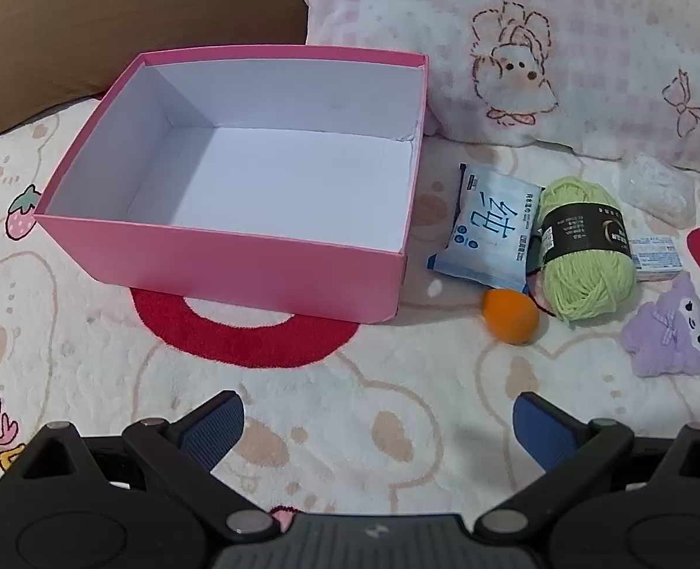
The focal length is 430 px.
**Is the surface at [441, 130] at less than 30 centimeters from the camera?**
no

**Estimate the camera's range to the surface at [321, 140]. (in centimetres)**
roughly 42.7 centimeters

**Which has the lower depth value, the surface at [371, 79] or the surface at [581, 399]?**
the surface at [581, 399]

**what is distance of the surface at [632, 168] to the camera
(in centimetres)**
roughly 38.2 centimeters

